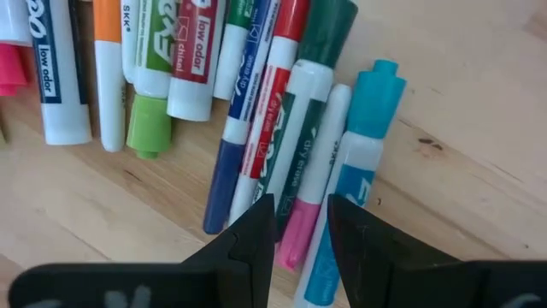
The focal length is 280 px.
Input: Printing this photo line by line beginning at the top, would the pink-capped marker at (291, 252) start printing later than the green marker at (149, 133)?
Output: Yes
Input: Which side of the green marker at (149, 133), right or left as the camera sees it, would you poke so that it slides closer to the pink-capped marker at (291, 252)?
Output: Left
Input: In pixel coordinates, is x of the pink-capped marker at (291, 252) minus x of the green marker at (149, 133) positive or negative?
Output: Positive
